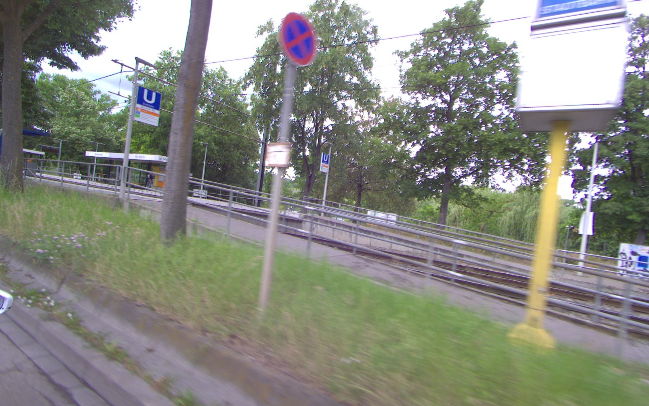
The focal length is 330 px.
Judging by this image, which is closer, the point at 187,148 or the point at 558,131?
the point at 558,131

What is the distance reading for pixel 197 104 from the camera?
529 centimetres

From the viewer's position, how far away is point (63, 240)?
4.11 m

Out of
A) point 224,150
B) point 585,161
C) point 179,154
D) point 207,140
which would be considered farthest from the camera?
point 224,150

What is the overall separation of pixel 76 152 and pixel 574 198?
191ft

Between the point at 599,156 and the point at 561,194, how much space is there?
14776 millimetres

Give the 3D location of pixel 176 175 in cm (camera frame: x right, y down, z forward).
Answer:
(-231, -54, 517)

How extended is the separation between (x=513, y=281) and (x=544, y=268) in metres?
7.56

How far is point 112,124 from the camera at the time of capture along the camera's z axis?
193 ft

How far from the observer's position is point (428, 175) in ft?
62.8

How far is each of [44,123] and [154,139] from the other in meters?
21.5

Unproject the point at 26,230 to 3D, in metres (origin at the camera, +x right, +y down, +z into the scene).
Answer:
(-4.30, 0.25, 4.78)

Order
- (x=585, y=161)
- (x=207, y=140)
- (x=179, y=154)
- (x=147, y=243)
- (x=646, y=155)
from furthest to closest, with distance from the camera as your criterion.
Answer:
(x=207, y=140)
(x=585, y=161)
(x=646, y=155)
(x=179, y=154)
(x=147, y=243)

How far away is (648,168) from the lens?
16.7m

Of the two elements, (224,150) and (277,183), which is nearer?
(277,183)

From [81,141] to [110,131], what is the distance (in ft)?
21.7

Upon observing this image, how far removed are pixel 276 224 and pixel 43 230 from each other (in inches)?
139

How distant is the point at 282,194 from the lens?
2836 mm

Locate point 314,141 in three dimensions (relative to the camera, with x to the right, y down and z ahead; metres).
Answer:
(-0.81, -4.64, 22.93)

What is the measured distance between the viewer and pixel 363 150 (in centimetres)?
2329

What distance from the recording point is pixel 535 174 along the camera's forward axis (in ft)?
59.3

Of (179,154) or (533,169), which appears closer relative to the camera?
(179,154)

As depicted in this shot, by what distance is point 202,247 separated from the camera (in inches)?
171
